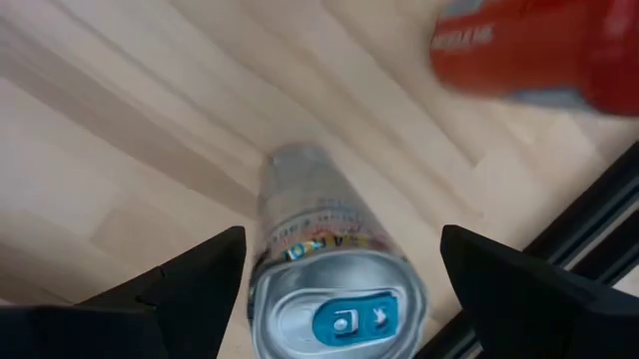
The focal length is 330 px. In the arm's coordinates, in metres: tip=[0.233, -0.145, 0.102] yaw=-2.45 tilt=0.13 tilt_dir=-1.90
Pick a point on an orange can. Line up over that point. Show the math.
Orange can: at (537, 51)
Where the gripper would land: (348, 236)
Error right in the picture ≈ 0.079 m
Error up in the picture ≈ 0.062 m
Picture right, in the arm's axes = (cos(yaw), sin(yaw)) = (cos(-2.45), sin(-2.45)) = (-0.770, -0.638)
Picture up, in the arm's axes = (-sin(yaw), cos(yaw)) = (0.638, -0.770)
Move = error right · picture right + error up · picture up = 0.079 · (-0.770, -0.638) + 0.062 · (0.638, -0.770) = (-0.021, -0.098) m
Goal = tip + move = (0.233, -0.145) + (-0.021, -0.098) = (0.212, -0.243) m
Length of the move = √((-0.021)² + (-0.098)²) = 0.100 m
Lined up before moving (within 0.02 m)? 0.100 ≥ 0.02, so no
